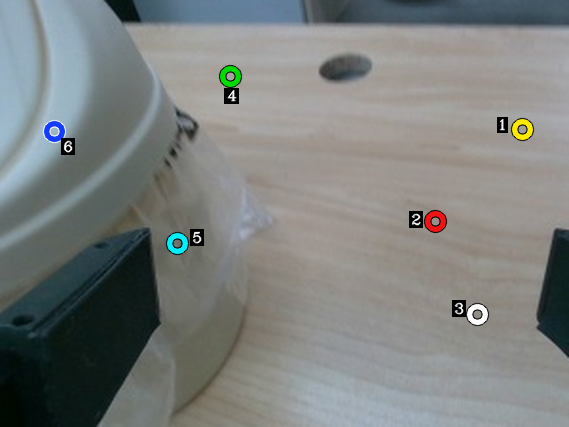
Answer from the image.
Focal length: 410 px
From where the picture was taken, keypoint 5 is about 15.2cm away.
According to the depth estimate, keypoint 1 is 27.7cm from the camera.
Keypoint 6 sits 10.8cm from the camera.
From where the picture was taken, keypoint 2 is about 24.3cm away.
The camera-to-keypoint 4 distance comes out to 40.7cm.
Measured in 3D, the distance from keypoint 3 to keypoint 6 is 19.3cm.
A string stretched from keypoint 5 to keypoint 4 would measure 29.3cm.
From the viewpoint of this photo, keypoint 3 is 20.0cm away.
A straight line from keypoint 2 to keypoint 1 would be 10.4cm long.
